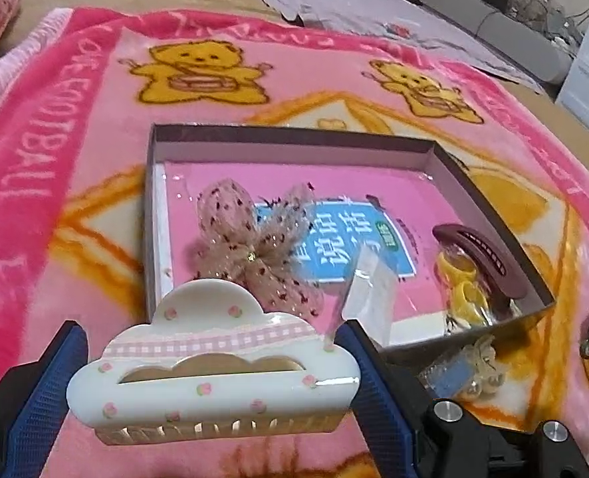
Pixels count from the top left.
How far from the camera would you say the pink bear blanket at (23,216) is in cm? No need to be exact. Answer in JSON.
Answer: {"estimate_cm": 27}
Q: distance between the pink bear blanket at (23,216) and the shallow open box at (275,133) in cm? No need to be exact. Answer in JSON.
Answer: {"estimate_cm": 23}
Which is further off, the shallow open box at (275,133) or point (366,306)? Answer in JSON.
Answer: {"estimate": "shallow open box at (275,133)"}
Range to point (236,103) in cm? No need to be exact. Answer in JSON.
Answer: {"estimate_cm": 46}
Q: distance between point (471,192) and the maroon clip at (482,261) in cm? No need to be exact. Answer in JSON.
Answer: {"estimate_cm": 10}
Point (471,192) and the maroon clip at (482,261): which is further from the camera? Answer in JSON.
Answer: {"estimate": "point (471,192)"}
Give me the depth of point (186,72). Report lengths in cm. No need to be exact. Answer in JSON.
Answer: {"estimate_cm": 50}
